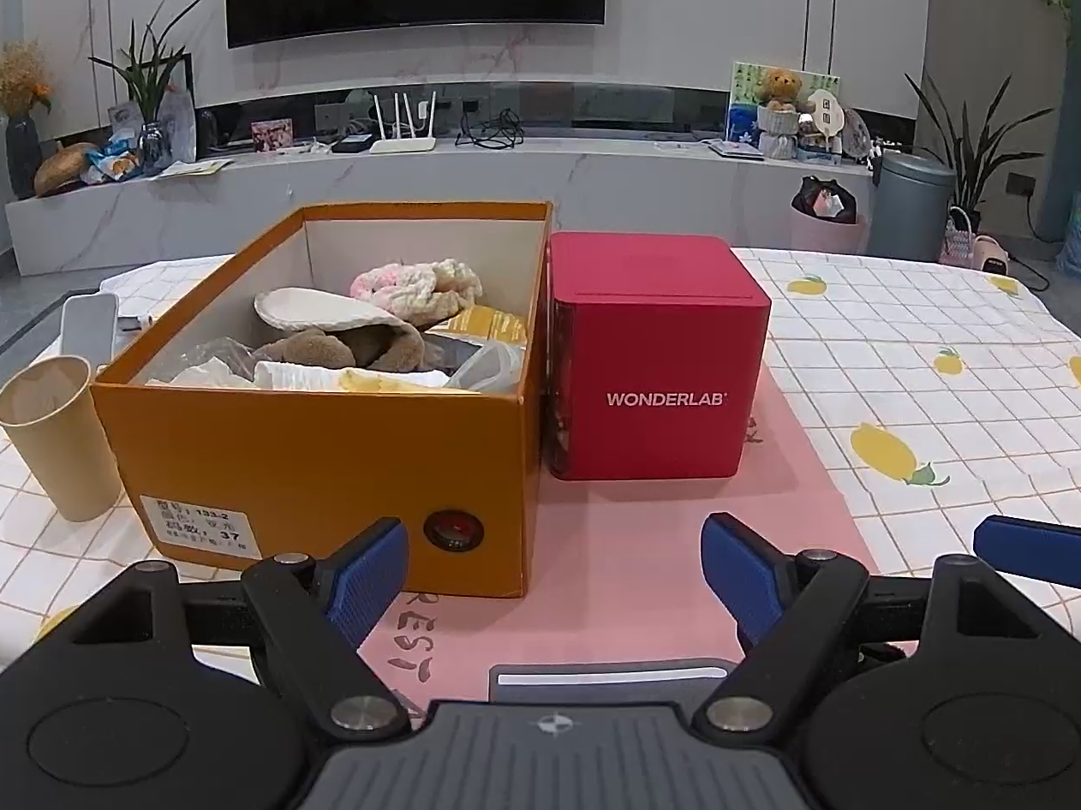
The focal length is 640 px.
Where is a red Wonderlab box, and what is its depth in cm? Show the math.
Position in the image: (658, 323)
Endpoints: (552, 355), (761, 357)
Size in the image = √((761 - 552)² + (357 - 355)²) = 209 px
True size ≈ 11.2 cm
Depth = focal length · true size / size in the image = 640 · 11.2 / 209 = 34.3 cm
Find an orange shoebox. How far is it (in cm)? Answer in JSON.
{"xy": [229, 477], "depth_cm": 25.5}
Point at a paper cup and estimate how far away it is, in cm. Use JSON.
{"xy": [53, 450], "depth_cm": 28.4}
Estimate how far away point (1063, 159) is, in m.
1.945
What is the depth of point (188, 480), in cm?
25.9
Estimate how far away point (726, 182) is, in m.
1.799
